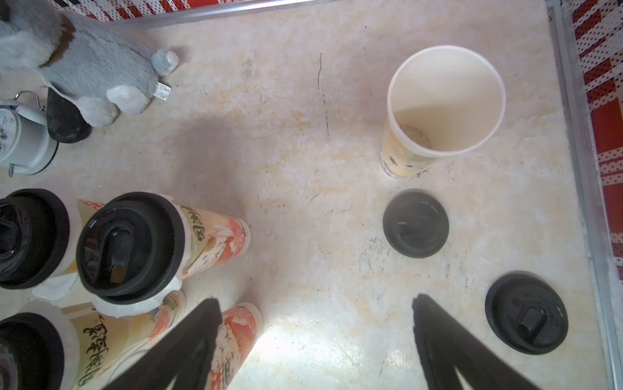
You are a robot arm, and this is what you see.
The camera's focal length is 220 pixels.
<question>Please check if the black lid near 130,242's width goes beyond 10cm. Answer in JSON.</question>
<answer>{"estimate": false}</answer>
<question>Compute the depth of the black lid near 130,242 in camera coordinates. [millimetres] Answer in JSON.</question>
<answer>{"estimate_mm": 181}</answer>
